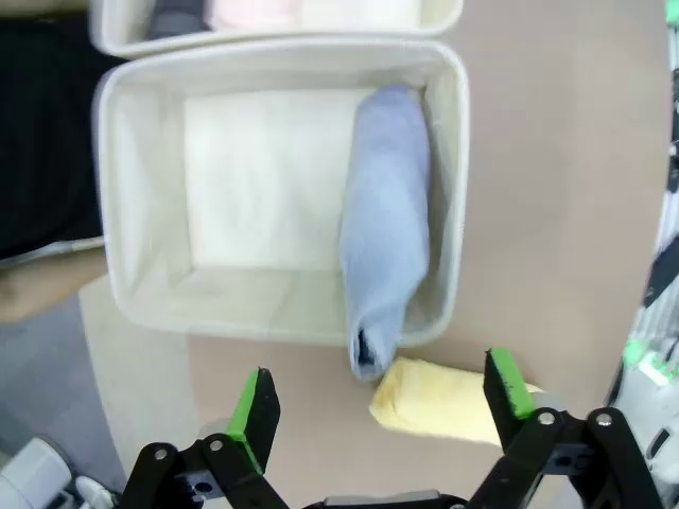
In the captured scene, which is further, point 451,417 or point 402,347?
point 402,347

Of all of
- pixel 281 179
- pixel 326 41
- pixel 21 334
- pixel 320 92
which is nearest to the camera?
pixel 326 41

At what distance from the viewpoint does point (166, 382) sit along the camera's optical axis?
1.566 metres

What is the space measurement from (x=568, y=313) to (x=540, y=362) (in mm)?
73

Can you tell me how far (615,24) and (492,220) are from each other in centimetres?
29.6

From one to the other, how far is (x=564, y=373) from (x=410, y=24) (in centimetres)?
46.4

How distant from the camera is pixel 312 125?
0.379 metres

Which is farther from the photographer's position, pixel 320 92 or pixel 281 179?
pixel 281 179

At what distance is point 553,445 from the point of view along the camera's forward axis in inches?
3.02

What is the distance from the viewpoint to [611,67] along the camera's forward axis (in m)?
0.322

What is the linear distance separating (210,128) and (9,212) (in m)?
0.259

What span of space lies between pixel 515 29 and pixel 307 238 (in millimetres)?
324

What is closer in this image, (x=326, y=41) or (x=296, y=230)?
(x=326, y=41)

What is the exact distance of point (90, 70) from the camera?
1.157 feet

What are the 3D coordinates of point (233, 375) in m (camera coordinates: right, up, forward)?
(-0.138, -0.155, 0.483)

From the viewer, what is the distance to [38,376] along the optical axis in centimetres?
174.9

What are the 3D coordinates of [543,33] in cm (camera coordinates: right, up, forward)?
(22.1, 24.3, 32.2)

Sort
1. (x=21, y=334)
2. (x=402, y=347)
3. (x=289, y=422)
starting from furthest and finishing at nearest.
(x=21, y=334), (x=289, y=422), (x=402, y=347)

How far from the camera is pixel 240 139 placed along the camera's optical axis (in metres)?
0.388

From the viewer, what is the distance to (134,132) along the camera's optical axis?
0.296 m

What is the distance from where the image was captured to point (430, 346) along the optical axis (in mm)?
442

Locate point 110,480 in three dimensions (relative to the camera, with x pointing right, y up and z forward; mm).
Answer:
(-1507, -1470, 1931)

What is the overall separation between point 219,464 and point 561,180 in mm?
420
